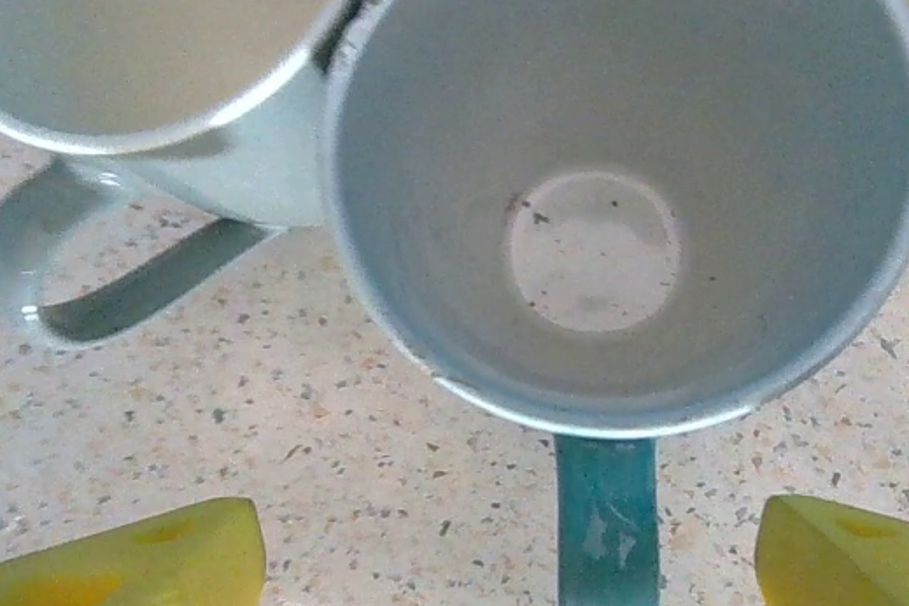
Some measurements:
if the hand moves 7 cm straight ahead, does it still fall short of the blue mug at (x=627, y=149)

Yes.

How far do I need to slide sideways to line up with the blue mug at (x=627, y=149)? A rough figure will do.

Right: 3 cm.

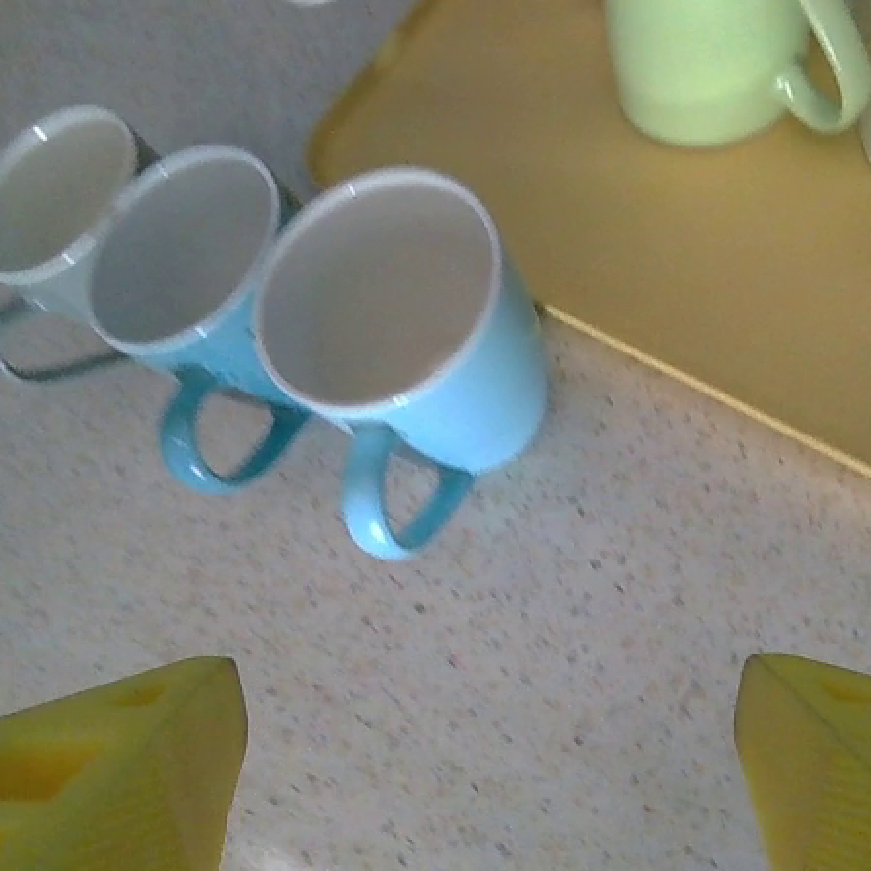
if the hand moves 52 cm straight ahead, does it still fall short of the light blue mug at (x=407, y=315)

No.

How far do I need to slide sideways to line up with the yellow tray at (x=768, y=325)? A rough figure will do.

Right: 11 cm.

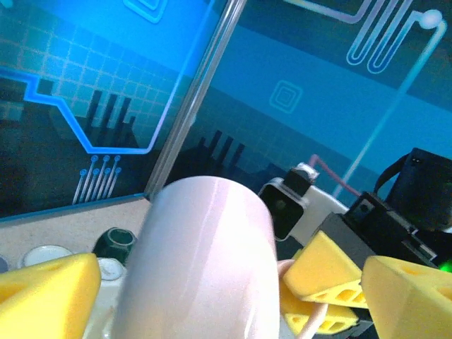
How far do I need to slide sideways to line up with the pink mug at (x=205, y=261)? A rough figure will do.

Left: 1 cm.

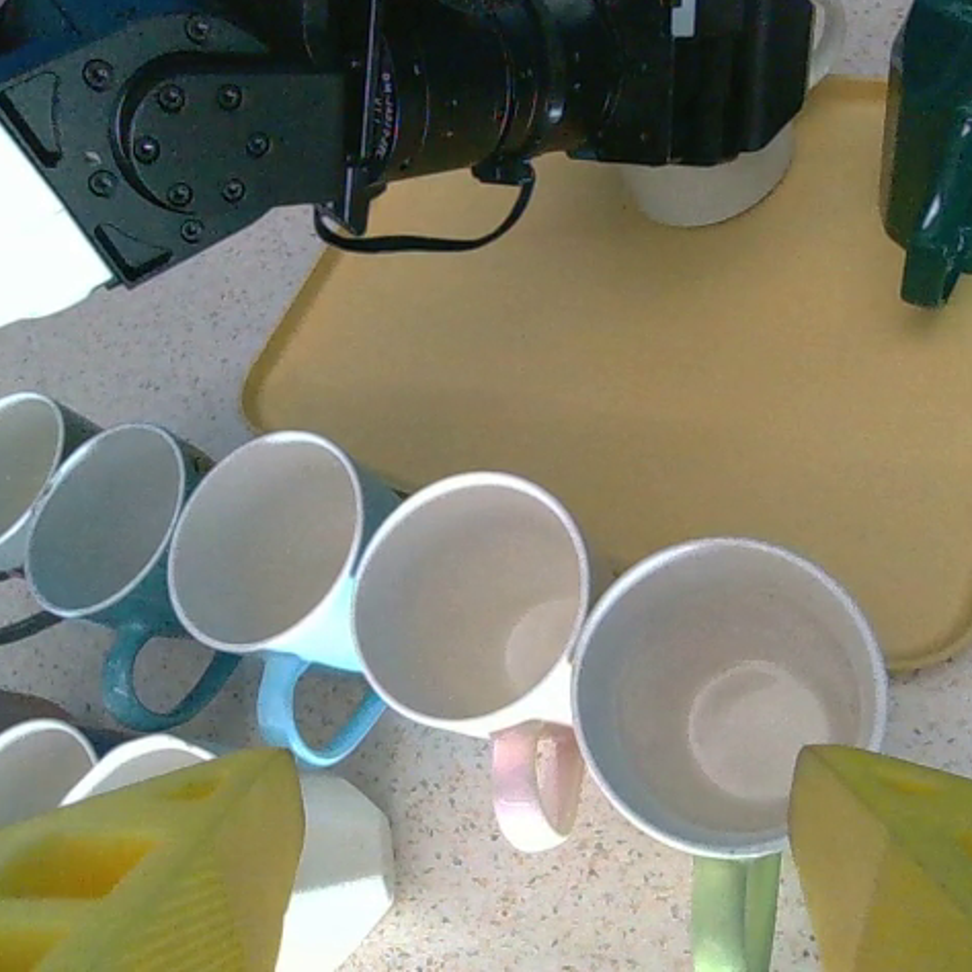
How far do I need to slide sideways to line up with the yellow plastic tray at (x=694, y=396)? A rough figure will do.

Right: 7 cm.

